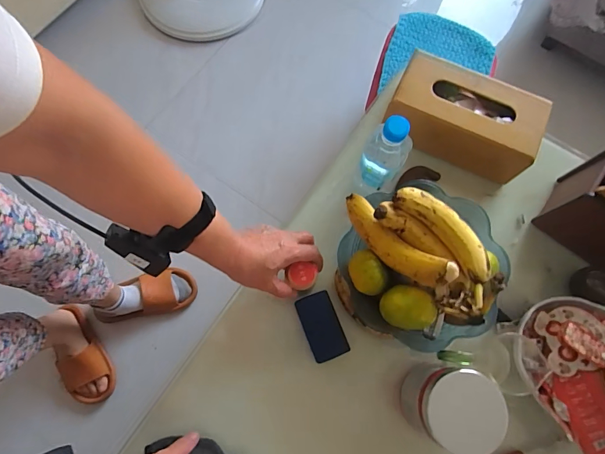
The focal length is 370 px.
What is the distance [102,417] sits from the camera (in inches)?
37.18

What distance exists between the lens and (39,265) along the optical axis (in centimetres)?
59.8

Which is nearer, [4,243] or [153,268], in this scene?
[153,268]

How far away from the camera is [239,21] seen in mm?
1285

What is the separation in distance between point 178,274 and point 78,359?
0.308 meters

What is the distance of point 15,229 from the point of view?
54.6cm

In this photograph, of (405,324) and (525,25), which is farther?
(525,25)

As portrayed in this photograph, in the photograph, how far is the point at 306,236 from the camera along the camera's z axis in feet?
1.672

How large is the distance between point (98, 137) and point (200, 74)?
1116 mm

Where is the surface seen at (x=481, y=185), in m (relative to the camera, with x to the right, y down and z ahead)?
(0.297, -0.068, 0.623)

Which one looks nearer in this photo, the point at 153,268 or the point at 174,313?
the point at 153,268

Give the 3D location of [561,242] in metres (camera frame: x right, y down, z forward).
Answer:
(0.400, 0.024, 0.580)

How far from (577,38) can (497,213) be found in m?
1.022

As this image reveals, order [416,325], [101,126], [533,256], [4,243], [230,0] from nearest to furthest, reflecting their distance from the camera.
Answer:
[101,126]
[416,325]
[4,243]
[533,256]
[230,0]

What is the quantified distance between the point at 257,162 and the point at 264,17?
0.510 metres

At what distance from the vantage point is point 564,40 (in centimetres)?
124.4

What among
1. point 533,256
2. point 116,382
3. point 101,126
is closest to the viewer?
point 101,126

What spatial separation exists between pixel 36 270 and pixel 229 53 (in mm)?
968

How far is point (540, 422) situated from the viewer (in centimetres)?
52.2

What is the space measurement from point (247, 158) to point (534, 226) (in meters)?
0.884

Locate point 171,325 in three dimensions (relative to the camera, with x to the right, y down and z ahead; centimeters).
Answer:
(-35.6, 26.8, 101.7)

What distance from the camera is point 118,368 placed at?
982 millimetres

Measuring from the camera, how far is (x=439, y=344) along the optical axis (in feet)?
1.593
